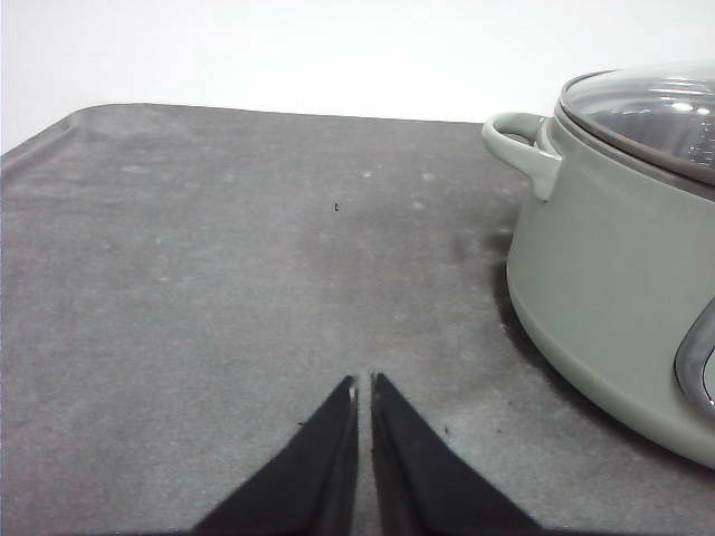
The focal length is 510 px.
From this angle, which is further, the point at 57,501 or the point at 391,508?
the point at 57,501

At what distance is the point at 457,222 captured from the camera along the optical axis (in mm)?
461

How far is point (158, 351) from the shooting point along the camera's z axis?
0.984 feet

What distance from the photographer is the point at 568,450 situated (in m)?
0.255

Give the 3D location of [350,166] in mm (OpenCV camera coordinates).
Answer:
(-24, -112, 563)

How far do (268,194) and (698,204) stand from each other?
0.372 meters

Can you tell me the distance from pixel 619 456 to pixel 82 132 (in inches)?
25.05

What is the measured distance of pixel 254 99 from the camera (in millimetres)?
707

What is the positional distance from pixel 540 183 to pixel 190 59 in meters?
0.574

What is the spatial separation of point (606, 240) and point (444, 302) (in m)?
0.144

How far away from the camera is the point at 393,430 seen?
9.6cm

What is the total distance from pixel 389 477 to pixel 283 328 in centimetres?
24.1

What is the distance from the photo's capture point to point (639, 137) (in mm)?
337

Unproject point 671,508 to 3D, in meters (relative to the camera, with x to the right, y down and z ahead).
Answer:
(0.137, 0.110, 0.231)

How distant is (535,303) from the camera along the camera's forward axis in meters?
0.283

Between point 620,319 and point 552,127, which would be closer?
point 620,319

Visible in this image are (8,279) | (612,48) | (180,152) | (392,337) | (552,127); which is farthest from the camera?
(612,48)

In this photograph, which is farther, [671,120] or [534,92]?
[534,92]

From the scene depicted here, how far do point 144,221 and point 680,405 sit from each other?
1.308 feet

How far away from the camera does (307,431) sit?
9.7 cm

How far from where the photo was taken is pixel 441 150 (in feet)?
2.044

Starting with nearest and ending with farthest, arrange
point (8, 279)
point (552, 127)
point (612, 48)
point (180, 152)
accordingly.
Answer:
1. point (552, 127)
2. point (8, 279)
3. point (180, 152)
4. point (612, 48)

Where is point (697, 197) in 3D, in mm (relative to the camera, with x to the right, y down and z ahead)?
(123, -27, 193)
